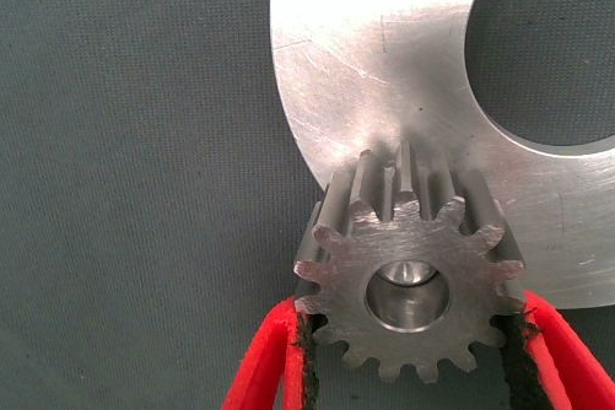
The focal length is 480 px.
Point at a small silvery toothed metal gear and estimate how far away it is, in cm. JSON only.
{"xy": [408, 255], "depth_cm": 7.9}
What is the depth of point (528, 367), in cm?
7.6
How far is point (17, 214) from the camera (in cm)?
14.1
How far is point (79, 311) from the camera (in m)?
0.15
